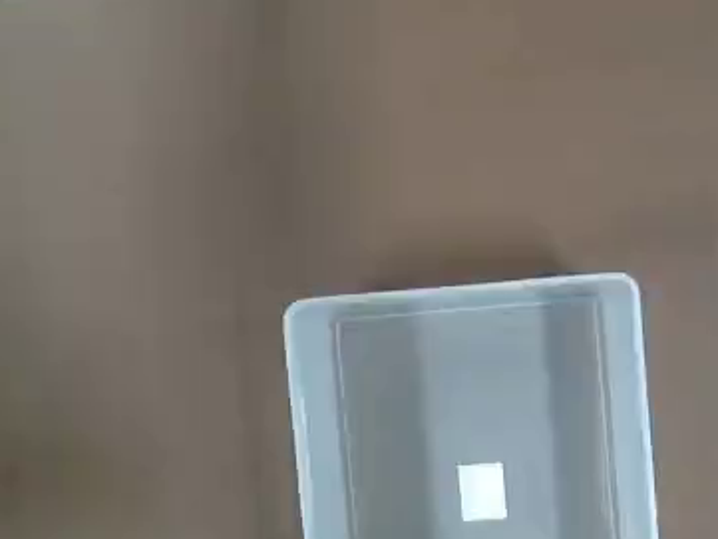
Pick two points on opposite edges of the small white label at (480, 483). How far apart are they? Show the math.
Real size ≈ 4.6 cm
Opposite edges: (479, 463), (484, 520)
Apparent size = √((484 − 479)² + (520 − 463)²) = 57 px
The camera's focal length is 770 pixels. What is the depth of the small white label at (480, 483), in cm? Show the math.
Depth = focal length × real size ÷ apparent size = 770 × 4.6 ÷ 57 = 62.1 cm
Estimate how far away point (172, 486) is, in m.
0.614
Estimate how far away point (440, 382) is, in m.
0.610
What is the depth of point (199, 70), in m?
0.611
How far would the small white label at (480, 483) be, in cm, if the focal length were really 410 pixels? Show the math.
Depth = focal length × real size ÷ apparent size = 410 × 4.6 ÷ 57 = 33.1 cm
